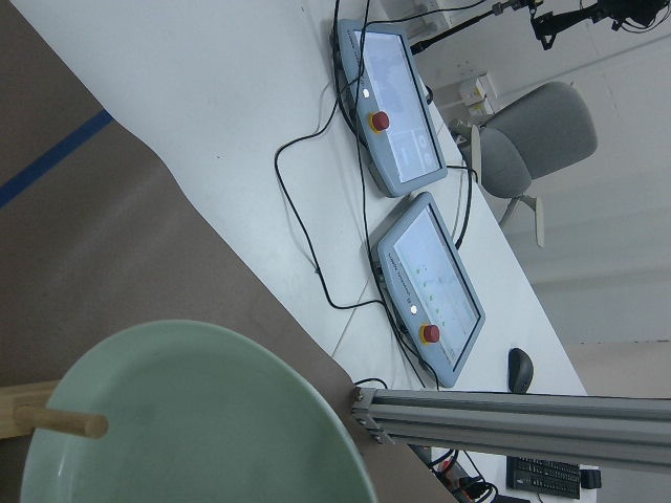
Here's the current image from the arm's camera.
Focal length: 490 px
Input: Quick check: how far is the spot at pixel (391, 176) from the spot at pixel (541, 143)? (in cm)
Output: 111.1 cm
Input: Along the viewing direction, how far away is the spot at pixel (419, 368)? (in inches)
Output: 32.7 in
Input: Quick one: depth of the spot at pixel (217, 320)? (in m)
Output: 0.415 m
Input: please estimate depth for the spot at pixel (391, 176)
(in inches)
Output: 31.3 in
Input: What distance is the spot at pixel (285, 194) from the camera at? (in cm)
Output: 65.3 cm
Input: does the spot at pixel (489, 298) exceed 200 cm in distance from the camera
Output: no
